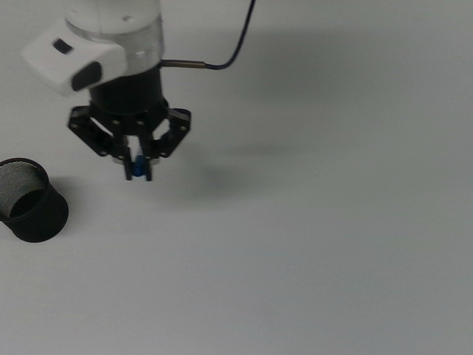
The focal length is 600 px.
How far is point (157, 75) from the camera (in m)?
0.604
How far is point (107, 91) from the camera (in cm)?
58.5
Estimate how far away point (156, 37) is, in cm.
56.2
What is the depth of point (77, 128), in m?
0.650
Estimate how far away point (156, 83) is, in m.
0.608
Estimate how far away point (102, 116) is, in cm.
64.1
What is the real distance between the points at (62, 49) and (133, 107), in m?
0.092
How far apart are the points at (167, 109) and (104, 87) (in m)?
0.087
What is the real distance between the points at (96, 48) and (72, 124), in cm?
14.1
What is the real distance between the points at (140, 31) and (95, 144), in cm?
18.1
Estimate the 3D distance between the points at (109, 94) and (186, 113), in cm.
10.1
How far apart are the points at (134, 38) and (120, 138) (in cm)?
15.1
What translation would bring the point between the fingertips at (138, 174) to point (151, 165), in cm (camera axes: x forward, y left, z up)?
-2.0, -2.0, 1.1
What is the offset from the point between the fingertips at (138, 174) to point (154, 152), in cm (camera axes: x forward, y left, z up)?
-3.6, -2.8, 2.6
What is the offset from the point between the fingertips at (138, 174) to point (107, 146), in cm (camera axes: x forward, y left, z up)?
-4.6, 2.3, 3.2
